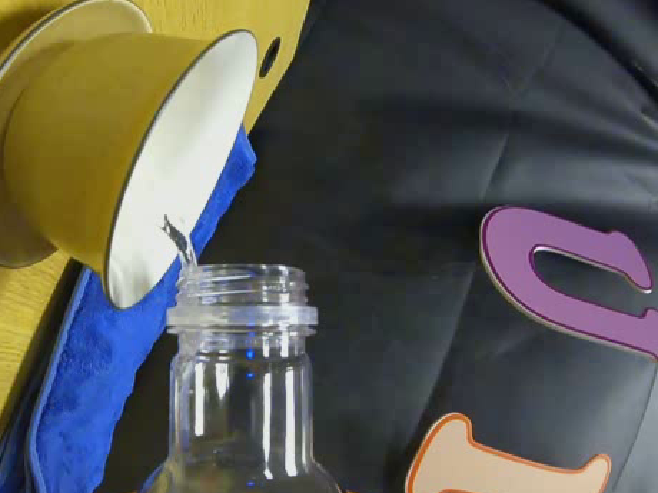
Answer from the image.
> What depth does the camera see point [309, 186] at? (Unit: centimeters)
56.9 centimeters
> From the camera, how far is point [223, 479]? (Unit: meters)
0.090 meters
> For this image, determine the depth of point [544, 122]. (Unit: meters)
0.555 meters
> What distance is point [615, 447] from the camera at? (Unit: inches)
20.2 inches
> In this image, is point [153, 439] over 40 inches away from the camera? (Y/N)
N
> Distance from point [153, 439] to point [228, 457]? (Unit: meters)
0.415 meters
